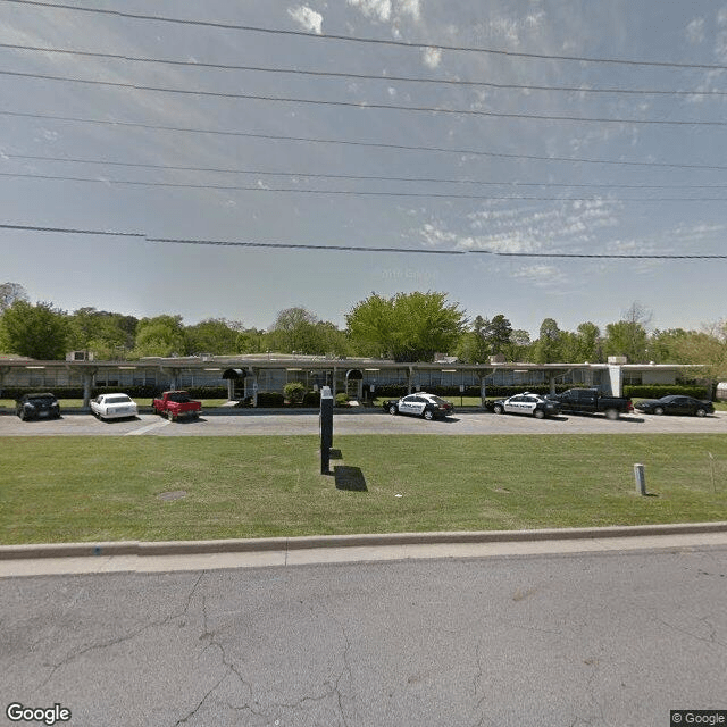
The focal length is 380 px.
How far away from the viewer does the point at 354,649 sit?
370 centimetres

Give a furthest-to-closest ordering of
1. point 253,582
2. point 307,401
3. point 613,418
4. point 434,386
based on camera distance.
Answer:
point 434,386 → point 307,401 → point 613,418 → point 253,582

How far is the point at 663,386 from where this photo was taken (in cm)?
3678

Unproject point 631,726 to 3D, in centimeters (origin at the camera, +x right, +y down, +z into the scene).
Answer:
(206, 280, 290)

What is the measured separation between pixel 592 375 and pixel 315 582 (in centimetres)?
4156

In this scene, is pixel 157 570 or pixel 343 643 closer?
pixel 343 643

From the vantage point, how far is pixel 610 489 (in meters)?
9.06

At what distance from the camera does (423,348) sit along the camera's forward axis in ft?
161

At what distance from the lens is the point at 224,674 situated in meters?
3.36

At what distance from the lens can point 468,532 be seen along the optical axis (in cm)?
639

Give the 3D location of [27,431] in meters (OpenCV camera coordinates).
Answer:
(-15.57, 3.13, 17.44)

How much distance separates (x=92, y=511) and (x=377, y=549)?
5.29 meters

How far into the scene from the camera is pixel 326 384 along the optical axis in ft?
118

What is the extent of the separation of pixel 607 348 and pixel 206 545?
7184 cm

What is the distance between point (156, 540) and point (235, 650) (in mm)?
2942

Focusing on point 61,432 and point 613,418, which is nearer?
point 61,432

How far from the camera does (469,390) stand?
41.2 metres

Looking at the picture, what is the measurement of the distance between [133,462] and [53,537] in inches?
210

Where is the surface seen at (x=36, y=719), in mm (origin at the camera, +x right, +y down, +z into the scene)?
(-2518, 2746, 2898)

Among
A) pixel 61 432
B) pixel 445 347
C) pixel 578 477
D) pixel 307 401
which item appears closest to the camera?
pixel 578 477

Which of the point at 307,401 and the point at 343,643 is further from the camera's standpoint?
the point at 307,401

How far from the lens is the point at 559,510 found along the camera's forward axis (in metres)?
7.48

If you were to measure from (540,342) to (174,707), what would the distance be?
69.9 m
